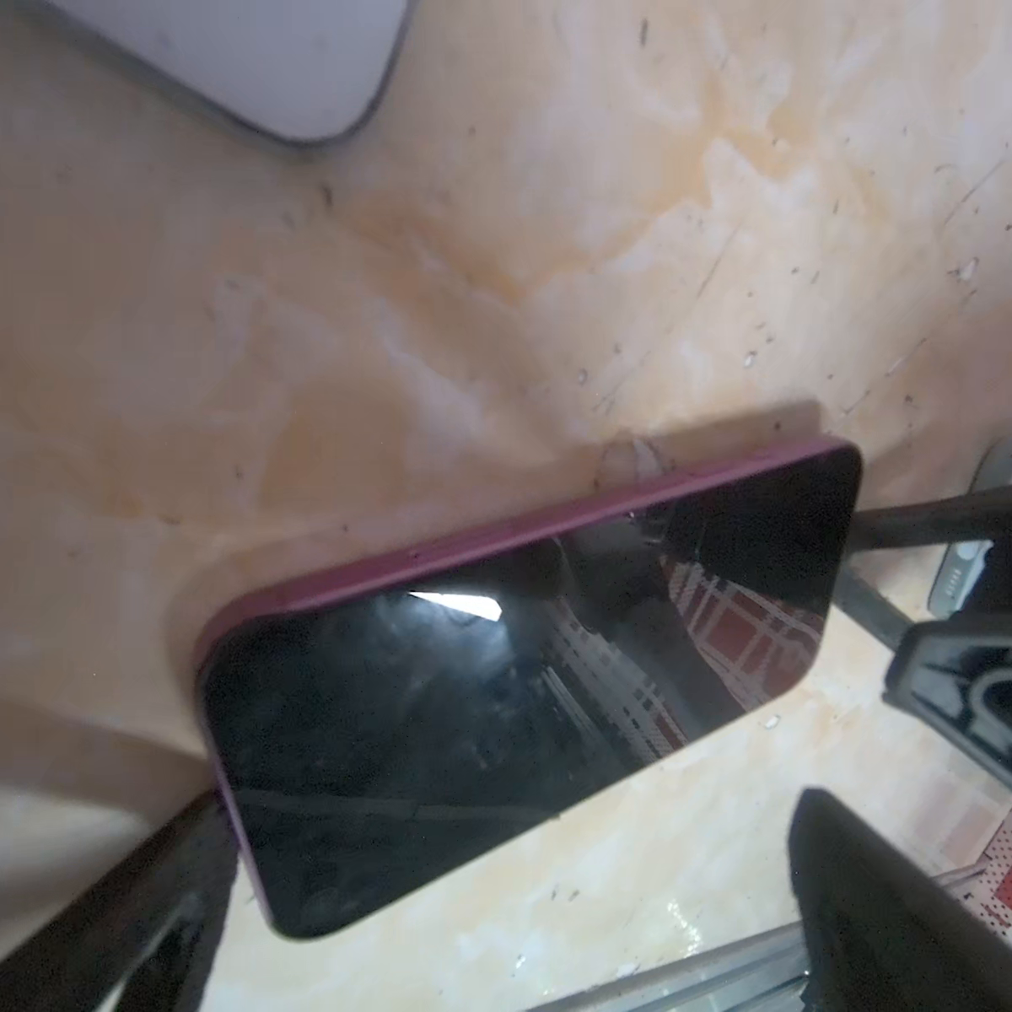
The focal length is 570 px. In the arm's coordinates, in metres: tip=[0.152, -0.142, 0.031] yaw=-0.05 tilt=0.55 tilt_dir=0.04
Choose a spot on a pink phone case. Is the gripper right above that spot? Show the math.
Pink phone case: at (361, 578)
Spot straight below the gripper: (456, 751)
Gap right in the picture: about -0.013 m
Gap up in the picture: about 0.038 m
Picture right, in the arm's axes = (cos(yaw), sin(yaw)) = (cos(-0.05), sin(-0.05)) = (0.999, -0.050)
Picture up, in the arm's axes = (-sin(yaw), cos(yaw)) = (0.050, 0.999)
Move = gap right * picture right + gap up * picture up = -0.013 * (0.999, -0.050) + 0.038 * (0.050, 0.999) = (-0.011, 0.039) m
Goal = tip + move = (0.152, -0.142) + (-0.011, 0.039) = (0.141, -0.103) m
Length of the move = sqrt((-0.011)^2 + 0.039^2) = 0.041 m
Lined up (within 0.02 m)? 0.041 >= 0.02, so no
